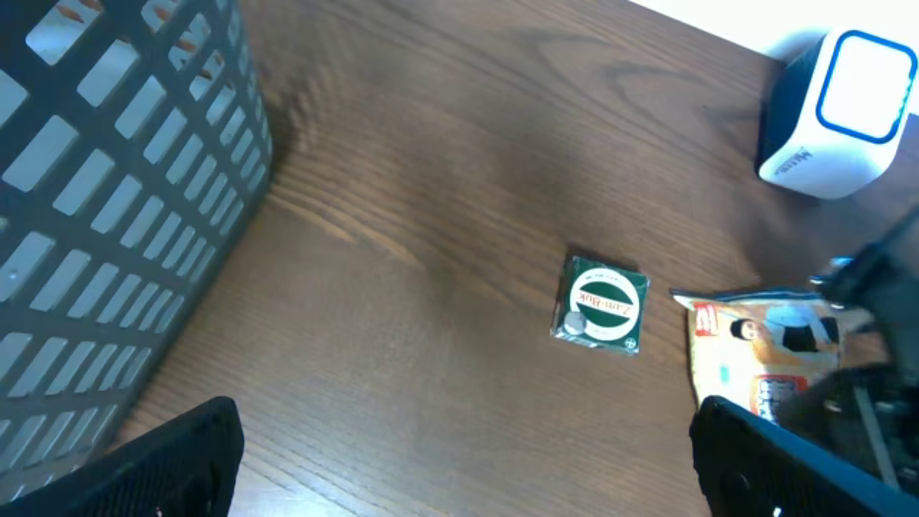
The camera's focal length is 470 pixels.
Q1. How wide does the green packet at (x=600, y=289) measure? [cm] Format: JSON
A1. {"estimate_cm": 6.4}

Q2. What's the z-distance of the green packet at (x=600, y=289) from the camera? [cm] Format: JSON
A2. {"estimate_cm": 35.9}

